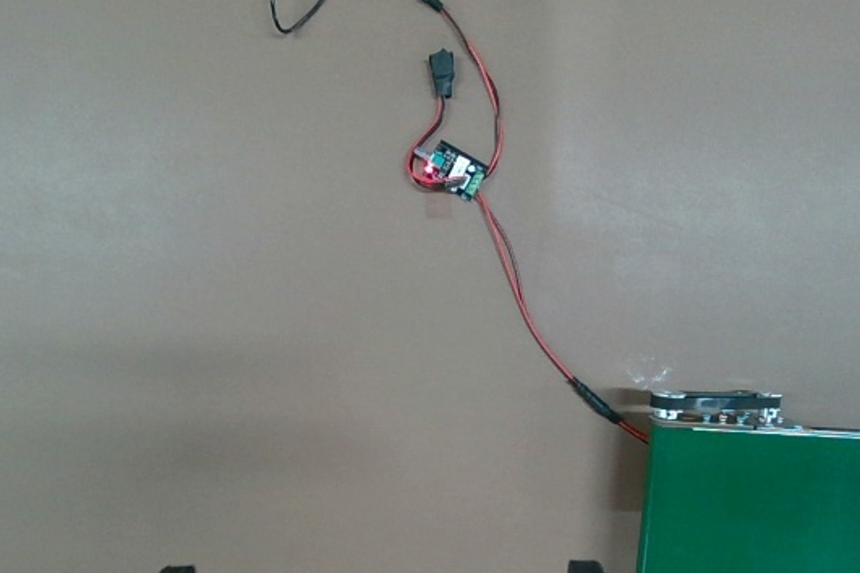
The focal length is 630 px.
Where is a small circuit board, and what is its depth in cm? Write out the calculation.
Pixel: (451, 164)
Edges: (430, 157), (480, 184)
Apparent span = √((480 - 430)² + (184 - 157)²) = 57 px
Physical span ≈ 5.0 cm
Depth = focal length · physical span / apparent span = 630 · 5.0 / 57 = 55.3 cm
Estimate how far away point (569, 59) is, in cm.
54.8
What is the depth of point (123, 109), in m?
0.554
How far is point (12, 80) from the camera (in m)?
0.551
